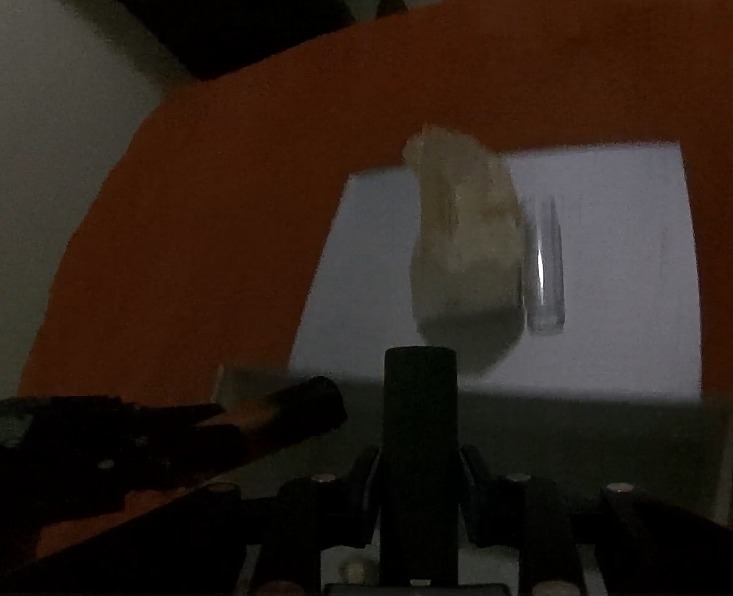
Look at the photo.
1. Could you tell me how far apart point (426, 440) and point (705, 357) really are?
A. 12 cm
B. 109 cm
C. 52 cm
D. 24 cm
D. 24 cm
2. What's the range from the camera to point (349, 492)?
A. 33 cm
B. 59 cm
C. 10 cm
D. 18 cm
C. 10 cm
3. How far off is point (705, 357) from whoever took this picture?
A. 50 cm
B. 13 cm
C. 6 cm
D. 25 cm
D. 25 cm
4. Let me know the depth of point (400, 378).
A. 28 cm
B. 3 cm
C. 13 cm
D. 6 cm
C. 13 cm
